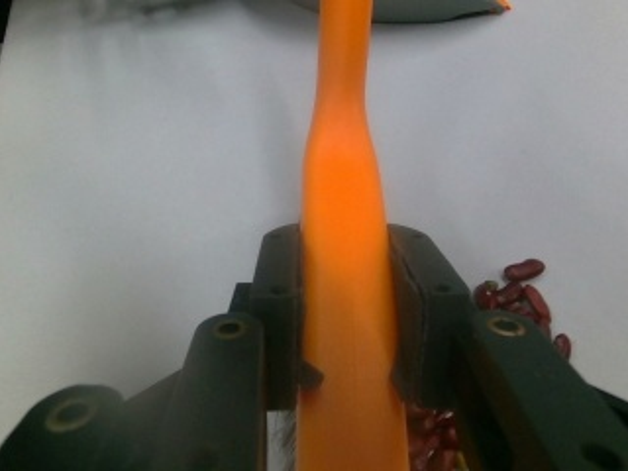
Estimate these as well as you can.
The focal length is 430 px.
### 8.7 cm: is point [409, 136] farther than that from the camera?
Yes

